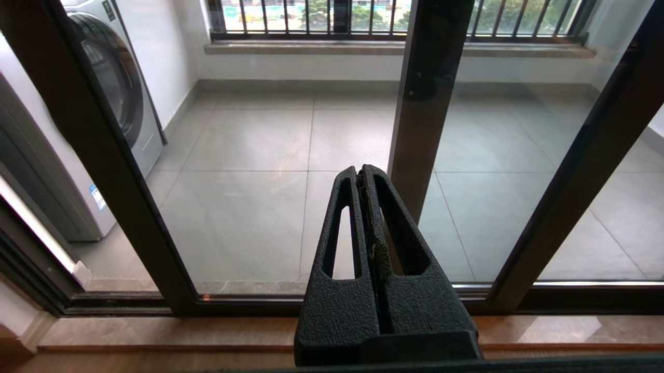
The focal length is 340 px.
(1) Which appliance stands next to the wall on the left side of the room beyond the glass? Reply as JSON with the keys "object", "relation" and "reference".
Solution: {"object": "washing machine", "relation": "next to", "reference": "left wall"}
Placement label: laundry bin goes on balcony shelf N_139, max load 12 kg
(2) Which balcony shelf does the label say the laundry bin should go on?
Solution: The laundry bin should go on balcony shelf N_139.
(3) How far away from the viewer does the spot at <155, 331> sit? In inches, please.
Solution: 39.1 inches
(4) camera to the surface at <49, 352> longer than camera to the surface at <648, 31>? Answer yes or no.
Solution: Yes
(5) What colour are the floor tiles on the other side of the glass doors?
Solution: Light grey
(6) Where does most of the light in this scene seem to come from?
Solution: Daylight from the window
